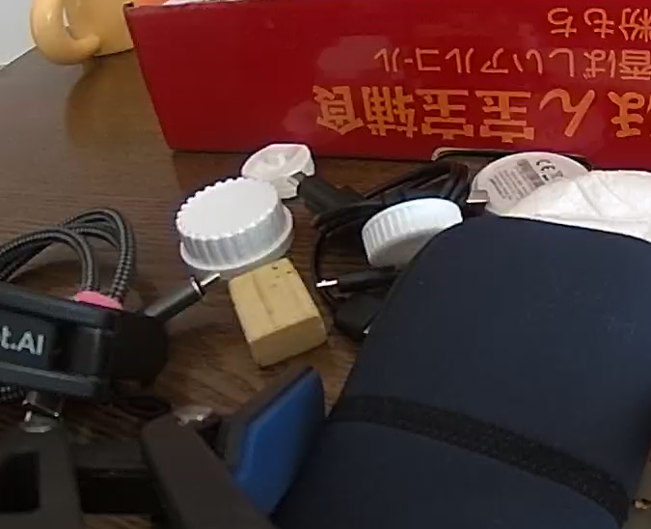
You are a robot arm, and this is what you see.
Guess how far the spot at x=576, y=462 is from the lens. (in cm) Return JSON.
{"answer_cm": 11.1}

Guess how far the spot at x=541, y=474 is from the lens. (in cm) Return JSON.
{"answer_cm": 11.0}

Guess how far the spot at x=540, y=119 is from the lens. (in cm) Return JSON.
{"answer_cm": 23.5}

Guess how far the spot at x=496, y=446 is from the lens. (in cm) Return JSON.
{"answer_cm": 11.3}

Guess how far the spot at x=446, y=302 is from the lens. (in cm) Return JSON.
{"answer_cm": 13.5}

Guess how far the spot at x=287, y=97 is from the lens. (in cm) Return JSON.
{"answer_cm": 27.7}

